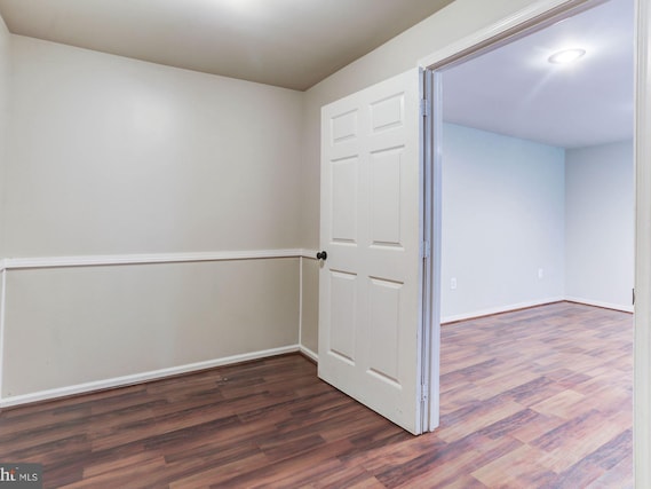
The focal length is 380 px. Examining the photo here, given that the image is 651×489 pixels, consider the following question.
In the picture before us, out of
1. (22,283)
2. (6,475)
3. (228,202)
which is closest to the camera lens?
(6,475)

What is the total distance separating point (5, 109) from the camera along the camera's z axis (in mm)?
2214

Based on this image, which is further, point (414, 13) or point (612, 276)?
point (612, 276)

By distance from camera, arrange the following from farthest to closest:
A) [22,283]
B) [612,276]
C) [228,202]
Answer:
[612,276] → [228,202] → [22,283]

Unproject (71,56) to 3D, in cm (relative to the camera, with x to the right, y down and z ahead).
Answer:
(-164, -121, 245)

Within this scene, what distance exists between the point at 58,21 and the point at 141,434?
2.35m

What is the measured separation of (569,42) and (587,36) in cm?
11

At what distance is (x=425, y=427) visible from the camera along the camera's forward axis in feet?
6.75

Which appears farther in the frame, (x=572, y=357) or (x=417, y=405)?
(x=572, y=357)

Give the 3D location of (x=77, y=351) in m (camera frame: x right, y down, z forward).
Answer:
(-1.65, 0.71, 2.51)

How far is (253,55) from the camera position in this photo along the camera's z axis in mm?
2580

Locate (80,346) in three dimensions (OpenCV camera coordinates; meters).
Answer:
(-1.63, 0.68, 2.52)

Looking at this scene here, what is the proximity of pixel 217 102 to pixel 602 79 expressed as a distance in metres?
3.06

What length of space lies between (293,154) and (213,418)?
2155mm

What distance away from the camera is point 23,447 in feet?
6.29

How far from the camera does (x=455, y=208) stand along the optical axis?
4.47m

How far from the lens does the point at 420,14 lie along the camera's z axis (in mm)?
2018

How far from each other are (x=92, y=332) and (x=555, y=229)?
5.89 m

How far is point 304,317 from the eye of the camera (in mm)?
3311

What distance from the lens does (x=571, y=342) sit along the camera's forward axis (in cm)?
368

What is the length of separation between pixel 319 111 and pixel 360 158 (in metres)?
0.96

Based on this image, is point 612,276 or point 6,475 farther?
point 612,276

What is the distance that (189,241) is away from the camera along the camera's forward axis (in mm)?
2875
